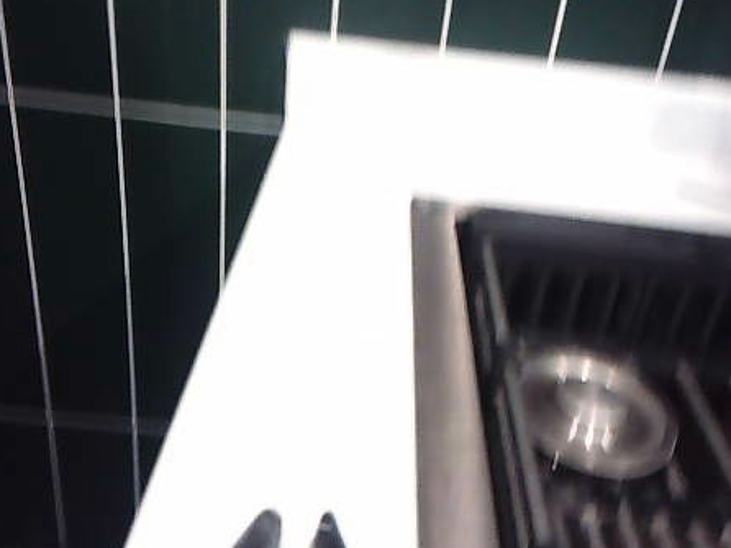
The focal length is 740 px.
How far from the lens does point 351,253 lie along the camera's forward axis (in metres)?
0.380

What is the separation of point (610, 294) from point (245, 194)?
11.19 inches

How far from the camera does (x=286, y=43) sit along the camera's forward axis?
20.20 inches

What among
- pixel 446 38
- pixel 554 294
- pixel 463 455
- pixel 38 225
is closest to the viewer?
pixel 463 455

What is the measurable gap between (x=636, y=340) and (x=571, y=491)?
12.8 cm

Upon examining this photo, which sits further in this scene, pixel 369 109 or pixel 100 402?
pixel 100 402

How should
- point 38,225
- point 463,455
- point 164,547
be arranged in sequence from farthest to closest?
point 38,225 → point 463,455 → point 164,547

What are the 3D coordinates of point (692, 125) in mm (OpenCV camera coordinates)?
(233, -106, 525)

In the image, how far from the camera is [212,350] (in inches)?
11.90

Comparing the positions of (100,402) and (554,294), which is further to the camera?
(100,402)

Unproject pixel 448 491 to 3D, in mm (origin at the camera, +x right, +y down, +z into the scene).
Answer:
(27, 71, 248)

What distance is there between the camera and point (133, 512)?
74.6 cm

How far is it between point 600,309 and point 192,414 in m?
0.256

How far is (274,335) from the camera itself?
31.4 centimetres

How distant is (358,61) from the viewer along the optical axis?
0.511m

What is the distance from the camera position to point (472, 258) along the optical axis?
40.7 centimetres

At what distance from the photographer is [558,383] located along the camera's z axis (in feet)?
1.273

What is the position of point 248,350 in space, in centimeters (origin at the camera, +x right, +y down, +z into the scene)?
(-4.8, 3.1, 30.4)

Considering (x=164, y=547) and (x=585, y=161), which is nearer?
(x=164, y=547)

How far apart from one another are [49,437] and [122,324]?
152 millimetres

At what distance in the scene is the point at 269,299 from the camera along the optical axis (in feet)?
1.105

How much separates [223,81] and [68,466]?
1.357 ft

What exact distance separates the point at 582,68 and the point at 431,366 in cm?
30.9
